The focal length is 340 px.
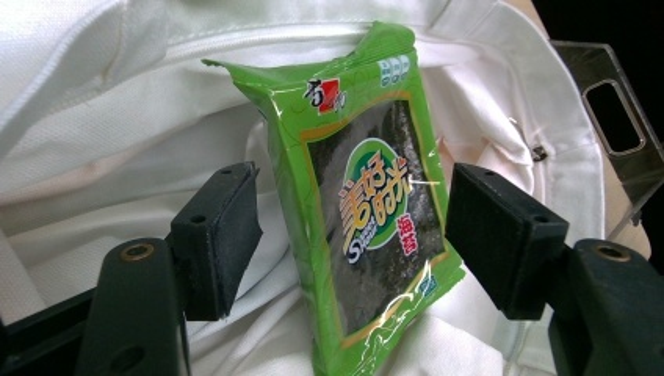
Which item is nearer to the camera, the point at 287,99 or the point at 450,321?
the point at 287,99

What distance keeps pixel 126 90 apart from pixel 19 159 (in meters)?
0.033

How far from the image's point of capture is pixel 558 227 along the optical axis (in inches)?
2.86

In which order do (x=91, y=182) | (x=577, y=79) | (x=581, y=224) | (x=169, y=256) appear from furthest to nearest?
(x=577, y=79) → (x=581, y=224) → (x=91, y=182) → (x=169, y=256)

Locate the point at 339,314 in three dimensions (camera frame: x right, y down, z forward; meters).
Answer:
(0.003, 0.052, 0.141)

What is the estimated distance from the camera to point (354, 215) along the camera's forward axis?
141mm

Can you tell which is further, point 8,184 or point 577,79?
point 577,79

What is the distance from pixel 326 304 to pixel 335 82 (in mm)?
87

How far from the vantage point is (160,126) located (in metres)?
0.118

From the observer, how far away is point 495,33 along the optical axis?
192 millimetres

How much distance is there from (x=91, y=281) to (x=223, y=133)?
3.35 inches

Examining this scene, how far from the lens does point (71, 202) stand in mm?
126

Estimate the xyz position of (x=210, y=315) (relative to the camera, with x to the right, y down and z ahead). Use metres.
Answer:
(-0.028, 0.029, 0.077)

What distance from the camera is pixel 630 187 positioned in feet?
1.541

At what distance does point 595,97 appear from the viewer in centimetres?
42.0

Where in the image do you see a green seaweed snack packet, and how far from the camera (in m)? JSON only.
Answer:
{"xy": [364, 204], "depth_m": 0.144}

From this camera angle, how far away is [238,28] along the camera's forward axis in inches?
5.04

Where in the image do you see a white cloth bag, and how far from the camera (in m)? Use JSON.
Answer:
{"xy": [94, 133], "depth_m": 0.095}
